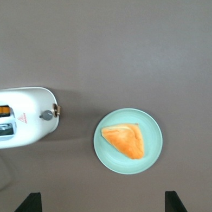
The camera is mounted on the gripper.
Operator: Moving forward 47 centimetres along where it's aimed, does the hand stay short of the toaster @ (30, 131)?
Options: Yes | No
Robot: No
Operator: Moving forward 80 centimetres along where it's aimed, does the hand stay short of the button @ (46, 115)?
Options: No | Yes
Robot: No
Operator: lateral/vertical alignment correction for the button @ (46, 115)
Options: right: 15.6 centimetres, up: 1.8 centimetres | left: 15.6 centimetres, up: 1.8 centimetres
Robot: left: 15.6 centimetres, up: 1.8 centimetres
